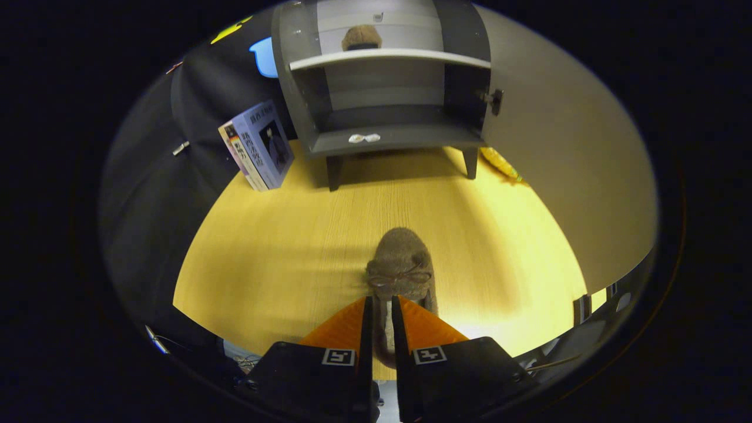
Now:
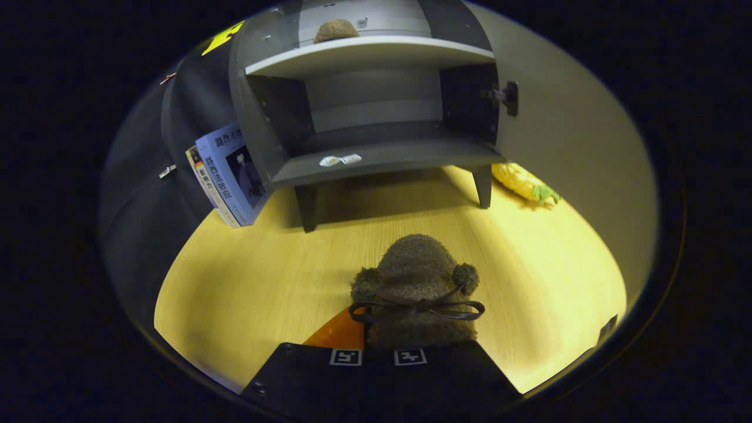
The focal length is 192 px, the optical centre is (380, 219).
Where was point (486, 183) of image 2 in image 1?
[473, 160]
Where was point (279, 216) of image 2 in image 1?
[305, 178]
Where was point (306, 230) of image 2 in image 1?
[331, 190]
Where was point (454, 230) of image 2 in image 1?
[446, 195]
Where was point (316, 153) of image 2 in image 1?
[341, 130]
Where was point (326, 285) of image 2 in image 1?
[351, 230]
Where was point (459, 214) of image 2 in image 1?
[451, 182]
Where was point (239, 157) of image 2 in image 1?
[268, 132]
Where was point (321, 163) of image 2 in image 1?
[349, 140]
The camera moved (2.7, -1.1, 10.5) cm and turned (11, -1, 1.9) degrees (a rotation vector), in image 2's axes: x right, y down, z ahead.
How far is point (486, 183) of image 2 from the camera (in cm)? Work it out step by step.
In image 1: (473, 160)
Lens distortion: too large to triangulate
Depth ≈ 29.7 cm
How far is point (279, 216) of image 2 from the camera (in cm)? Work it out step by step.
In image 1: (305, 178)
Lens distortion: too large to triangulate
Depth ≈ 37.2 cm
